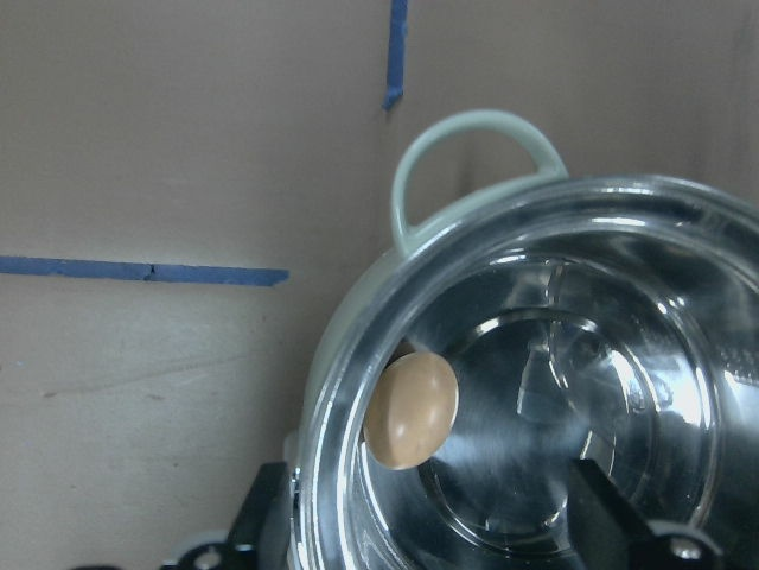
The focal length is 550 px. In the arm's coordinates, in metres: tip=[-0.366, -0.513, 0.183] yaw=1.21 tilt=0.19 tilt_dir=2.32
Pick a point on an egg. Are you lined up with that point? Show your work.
Egg: pixel (412, 409)
Where the gripper would land: (393, 422)
Offset right in the picture ≈ 0.008 m
Offset up in the picture ≈ 0.006 m
Picture right, in the arm's axes = (cos(yaw), sin(yaw)) = (cos(1.21), sin(1.21)) = (0.353, 0.936)
Picture up, in the arm's axes = (-sin(yaw), cos(yaw)) = (-0.936, 0.353)
Move = offset right × picture right + offset up × picture up = 0.008 × (0.353, 0.936) + 0.006 × (-0.936, 0.353) = (-0.003, 0.010) m
Target = tip + move = (-0.366, -0.513) + (-0.003, 0.010) = (-0.369, -0.503) m
Length of the move = √((-0.003)² + 0.010²) = 0.010 m
Lined up (within 0.02 m)? 0.010 < 0.02, so yes
